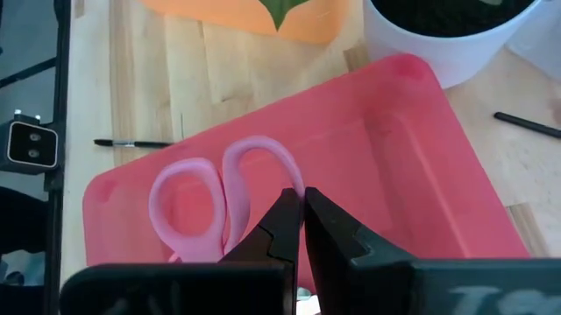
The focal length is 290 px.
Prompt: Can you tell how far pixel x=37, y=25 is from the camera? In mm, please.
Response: 1813

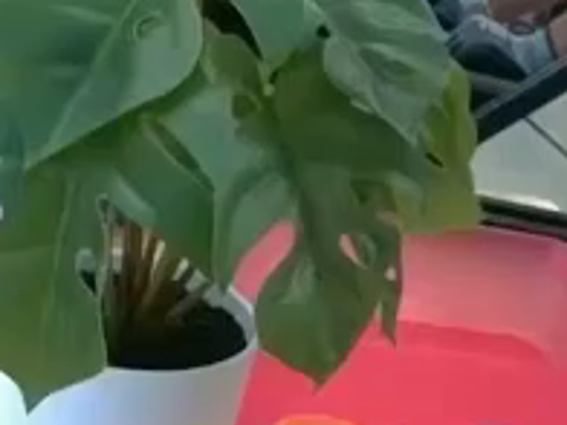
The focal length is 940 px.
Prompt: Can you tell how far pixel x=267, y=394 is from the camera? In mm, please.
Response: 401

